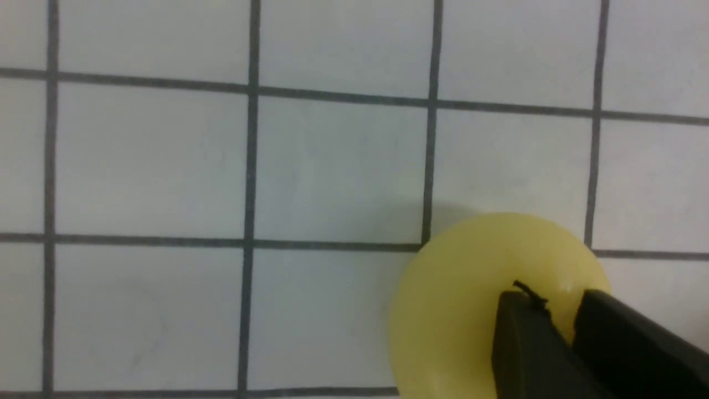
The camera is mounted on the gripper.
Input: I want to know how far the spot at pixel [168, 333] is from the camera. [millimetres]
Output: 136 millimetres
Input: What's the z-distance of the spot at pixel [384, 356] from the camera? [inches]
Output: 6 inches
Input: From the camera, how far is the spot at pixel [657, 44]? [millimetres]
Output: 157 millimetres
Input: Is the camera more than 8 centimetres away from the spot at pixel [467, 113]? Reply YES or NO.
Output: YES
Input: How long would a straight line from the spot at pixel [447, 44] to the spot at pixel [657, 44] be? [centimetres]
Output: 7 centimetres
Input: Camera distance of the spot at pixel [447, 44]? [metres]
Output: 0.15 metres
